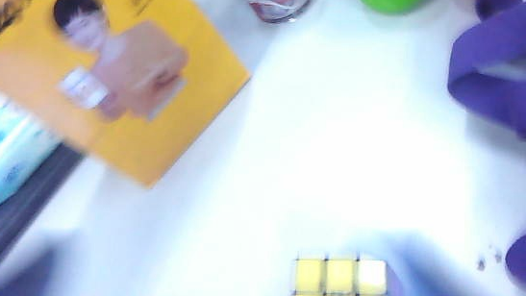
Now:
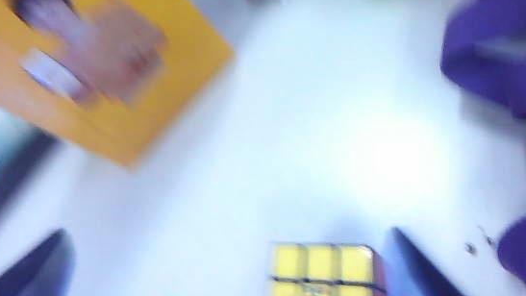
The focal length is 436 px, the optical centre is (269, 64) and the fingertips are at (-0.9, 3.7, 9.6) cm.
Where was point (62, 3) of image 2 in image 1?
[95, 19]
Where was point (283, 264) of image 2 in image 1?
[302, 279]
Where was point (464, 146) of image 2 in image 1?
[472, 163]
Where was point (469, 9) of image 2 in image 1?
[474, 30]
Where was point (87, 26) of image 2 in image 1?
[117, 42]
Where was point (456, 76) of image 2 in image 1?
[462, 95]
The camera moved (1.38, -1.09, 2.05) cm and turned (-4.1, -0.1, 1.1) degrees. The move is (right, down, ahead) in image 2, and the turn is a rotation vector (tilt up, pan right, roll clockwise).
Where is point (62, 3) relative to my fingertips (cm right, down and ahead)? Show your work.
In image 1: (95, 19)
Lens distortion: small
With the camera's turn undone = (95, 19) rotated by (4.1, 0.1, -1.1) degrees = (93, -9)
Disparity in x = 93 − 62 = 31 px
Pixels from centre = 93 − 269 = -176 px
Depth = (focal length × move right − pixels from centre × move ahead) / disparity = (436 × 1.38 − (-176) × 2.05) / 31 = (601.68 − (-360.8)) / 31 = 962.48 / 31 = 31.0 cm
Right of the camera = (x − centre x) × depth / focal length = (62 − 269) × 31.0 / 436 = -14.7 cm
Down from the camera = (y − centre y) × depth / focal length = (3 − 64) × 31.0 / 436 = -4.3 cm
Offset = (right, down, depth) − fingertips = (-14.7, -4.3, 31.0) − (-0.9, 3.7, 9.6) = (-13.8, -8.0, 21.4) cm
Is that point where the fingertips would close? no
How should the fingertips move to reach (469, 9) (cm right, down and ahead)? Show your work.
In image 1: (474, 30)
Lens distortion: small, but the parallax is too slight for a reliable depth
Depth ≈ 28.7 cm
Right of the camera = (x − centre x) × depth / focal length = (469 − 269) × 28.7 / 436 = 13.2 cm
Down from the camera = (y − centre y) × depth / focal length = (9 − 64) × 28.7 / 436 = -3.6 cm
Offset = (right, down, depth) − fingertips = (13.2, -3.6, 28.7) − (-0.9, 3.7, 9.6) = (14.1, -7.3, 19.1) cm
Is that point where the fingertips would close? no
